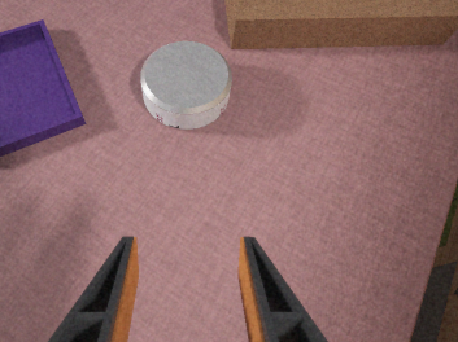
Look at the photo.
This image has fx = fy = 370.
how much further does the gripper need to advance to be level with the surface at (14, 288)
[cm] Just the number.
13.0
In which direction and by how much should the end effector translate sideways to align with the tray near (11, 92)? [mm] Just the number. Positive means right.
-176
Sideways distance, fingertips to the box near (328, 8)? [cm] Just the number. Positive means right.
14.0
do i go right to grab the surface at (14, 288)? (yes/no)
No
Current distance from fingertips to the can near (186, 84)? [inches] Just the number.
9.4
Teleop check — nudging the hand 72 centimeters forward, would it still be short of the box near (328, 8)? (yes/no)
No
